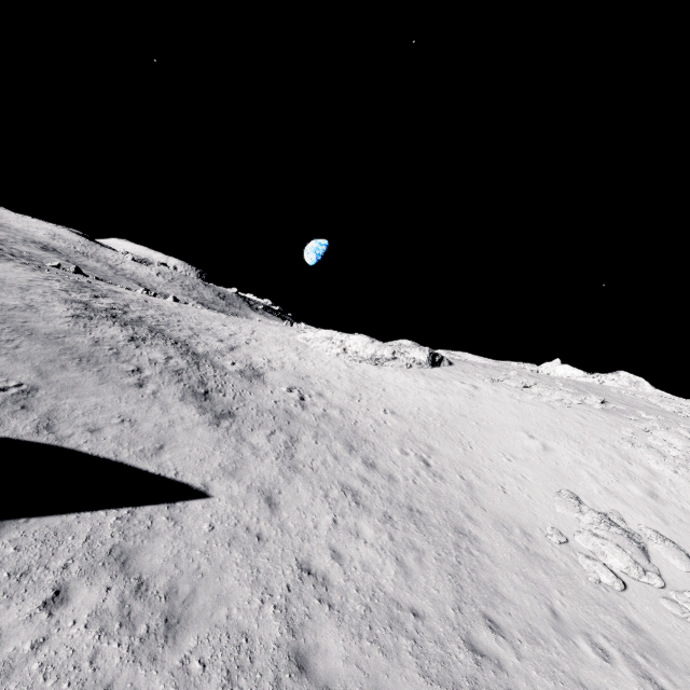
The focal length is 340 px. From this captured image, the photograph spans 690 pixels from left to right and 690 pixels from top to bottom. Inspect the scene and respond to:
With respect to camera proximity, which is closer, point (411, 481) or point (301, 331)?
point (411, 481)

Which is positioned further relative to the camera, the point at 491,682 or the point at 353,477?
the point at 353,477

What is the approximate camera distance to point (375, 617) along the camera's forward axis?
7.71 metres

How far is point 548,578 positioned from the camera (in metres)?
10.6

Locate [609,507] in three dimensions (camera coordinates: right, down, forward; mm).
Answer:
(11574, 7095, 15086)

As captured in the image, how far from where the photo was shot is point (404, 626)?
7684 millimetres

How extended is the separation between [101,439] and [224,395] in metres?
6.52

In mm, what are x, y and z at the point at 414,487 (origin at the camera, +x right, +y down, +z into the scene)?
(2743, 5635, 13609)

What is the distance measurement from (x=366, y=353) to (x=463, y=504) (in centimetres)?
1859

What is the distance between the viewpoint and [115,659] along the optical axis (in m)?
5.36

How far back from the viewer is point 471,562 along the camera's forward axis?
34.1 feet

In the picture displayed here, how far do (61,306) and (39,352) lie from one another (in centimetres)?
906

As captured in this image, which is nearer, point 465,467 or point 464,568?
point 464,568

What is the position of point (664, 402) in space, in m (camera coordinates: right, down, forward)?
(27.09, 4.89, 29.23)

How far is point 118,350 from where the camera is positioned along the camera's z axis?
17.3 metres

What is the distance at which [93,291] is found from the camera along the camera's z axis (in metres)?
32.4

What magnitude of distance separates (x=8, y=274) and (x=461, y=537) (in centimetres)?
3335

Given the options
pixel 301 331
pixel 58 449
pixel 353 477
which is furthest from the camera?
pixel 301 331

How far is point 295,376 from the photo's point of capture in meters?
23.5

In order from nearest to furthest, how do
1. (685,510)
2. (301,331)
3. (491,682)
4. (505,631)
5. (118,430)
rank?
1. (491,682)
2. (505,631)
3. (118,430)
4. (685,510)
5. (301,331)

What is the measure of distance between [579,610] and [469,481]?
5.78m

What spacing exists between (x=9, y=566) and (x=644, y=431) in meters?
30.7

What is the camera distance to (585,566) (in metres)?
11.2
